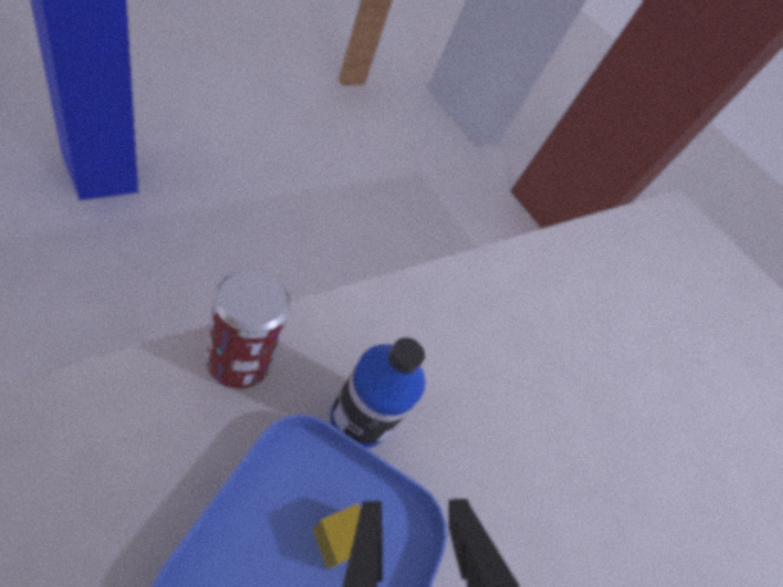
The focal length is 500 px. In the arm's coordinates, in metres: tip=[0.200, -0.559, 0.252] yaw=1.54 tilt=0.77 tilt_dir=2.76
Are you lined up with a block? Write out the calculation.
Block: at (337, 535)
Going straight down, the gripper lands: below the image
Error right in the image ≈ 0.052 m
Error up in the image ≈ 0.056 m
Image right, in the arm's axes = (cos(yaw), sin(yaw)) = (cos(1.54), sin(1.54)) = (0.031, 1.000)
Image up, in the arm's axes = (-sin(yaw), cos(yaw)) = (-1.000, 0.031)
Move = error right × image right + error up × image up = 0.052 × (0.031, 1.000) + 0.056 × (-1.000, 0.031) = (-0.054, 0.054) m
Goal = tip + move = (0.200, -0.559) + (-0.054, 0.054) = (0.146, -0.505) m
Distance to move = √((-0.054)² + 0.054²) = 0.076 m
Lined up (within 0.02 m)? 0.076 ≥ 0.02, so no
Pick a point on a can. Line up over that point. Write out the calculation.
Can: at (245, 327)
Going straight down, the gripper lands: below the image
Error right in the image ≈ -0.054 m
Error up in the image ≈ 0.197 m
Image right, in the arm's axes = (cos(yaw), sin(yaw)) = (cos(1.54), sin(1.54)) = (0.031, 1.000)
Image up, in the arm's axes = (-sin(yaw), cos(yaw)) = (-1.000, 0.031)
Move = error right × image right + error up × image up = -0.054 × (0.031, 1.000) + 0.197 × (-1.000, 0.031) = (-0.199, -0.048) m
Goal = tip + move = (0.200, -0.559) + (-0.199, -0.048) = (0.001, -0.607) m
Distance to move = √((-0.199)² + (-0.048)²) = 0.205 m
Already lined up (within 0.02 m)? 0.205 ≥ 0.02, so no
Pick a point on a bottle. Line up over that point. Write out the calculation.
Bottle: at (380, 392)
Going straight down, the gripper lands: below the image
Error right in the image ≈ 0.068 m
Error up in the image ≈ 0.159 m
Image right, in the arm's axes = (cos(yaw), sin(yaw)) = (cos(1.54), sin(1.54)) = (0.031, 1.000)
Image up, in the arm's axes = (-sin(yaw), cos(yaw)) = (-1.000, 0.031)
Move = error right × image right + error up × image up = 0.068 × (0.031, 1.000) + 0.159 × (-1.000, 0.031) = (-0.157, 0.073) m
Goal = tip + move = (0.200, -0.559) + (-0.157, 0.073) = (0.043, -0.486) m
Distance to move = √((-0.157)² + 0.073²) = 0.173 m
Already lined up (within 0.02 m)? 0.173 ≥ 0.02, so no
